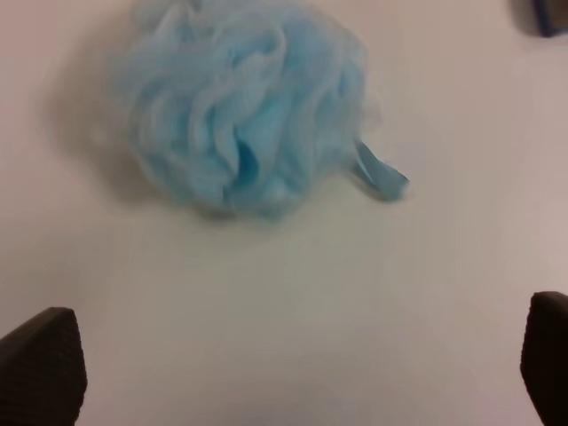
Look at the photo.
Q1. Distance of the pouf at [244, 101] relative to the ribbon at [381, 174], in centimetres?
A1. 12.7 cm

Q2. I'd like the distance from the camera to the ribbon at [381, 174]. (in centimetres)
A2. 34.8 cm

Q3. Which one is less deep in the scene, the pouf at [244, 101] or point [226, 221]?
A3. the pouf at [244, 101]

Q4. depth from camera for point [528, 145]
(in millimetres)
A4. 360 mm

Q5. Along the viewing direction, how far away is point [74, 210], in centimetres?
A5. 35.3 cm

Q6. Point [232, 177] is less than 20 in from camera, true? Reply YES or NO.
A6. YES

